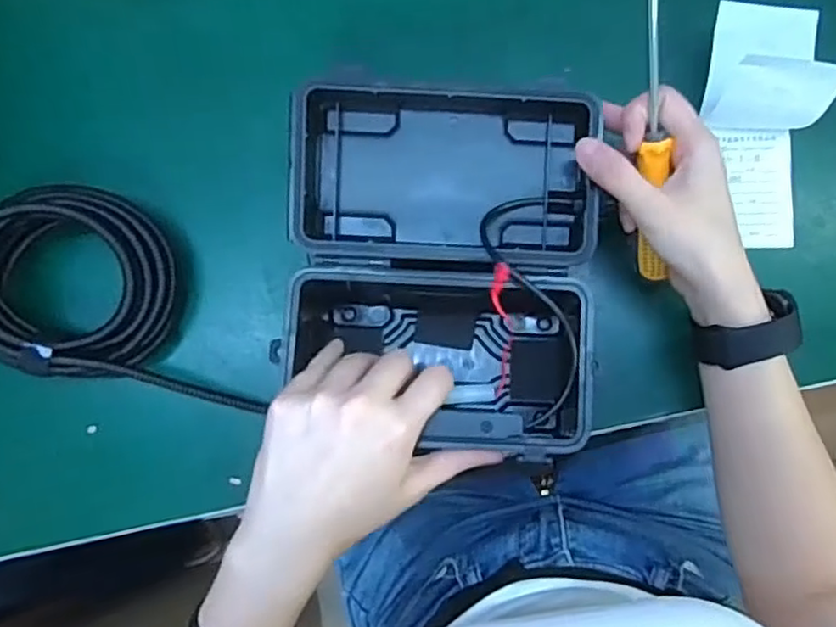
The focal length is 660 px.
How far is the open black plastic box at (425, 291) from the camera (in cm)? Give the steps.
Endpoints: (439, 87), (439, 449)
Real span: about 22.6 cm
Span in pixels = 449 - 87 = 362 px
Distance from the camera = focal length * real span / span in pixels = 660 * 22.6 / 362 = 41.2 cm
